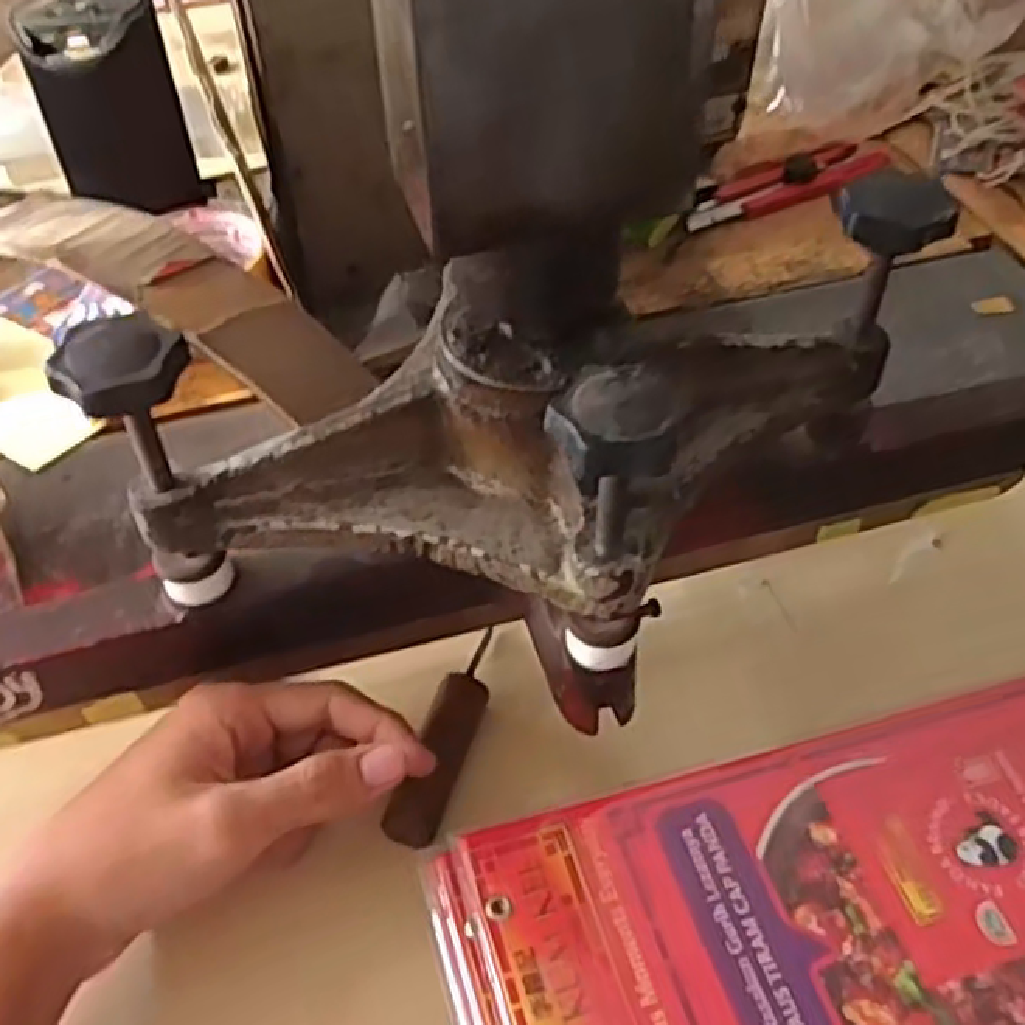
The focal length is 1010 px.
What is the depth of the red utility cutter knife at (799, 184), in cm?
66.8
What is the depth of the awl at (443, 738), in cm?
39.4
